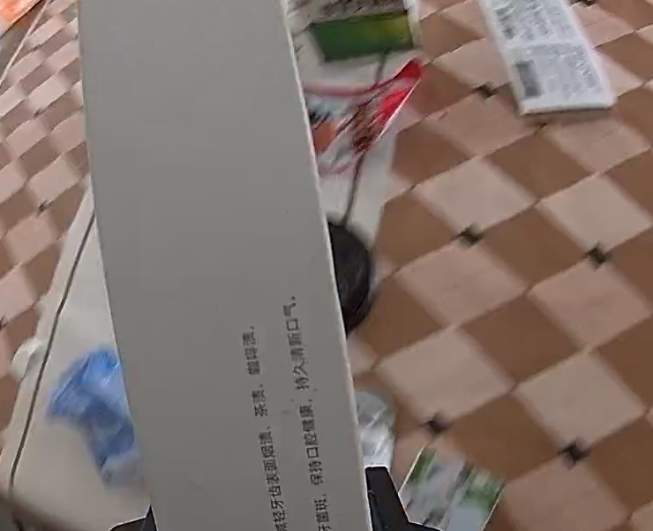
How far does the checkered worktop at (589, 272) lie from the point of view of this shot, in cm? 30.9
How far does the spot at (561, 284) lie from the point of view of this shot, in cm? 31.2
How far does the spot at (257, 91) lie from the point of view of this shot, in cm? 7.9
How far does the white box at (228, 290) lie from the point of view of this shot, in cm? 7.8
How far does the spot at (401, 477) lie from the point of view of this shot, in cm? 29.3
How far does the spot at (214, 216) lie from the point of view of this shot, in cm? 7.8
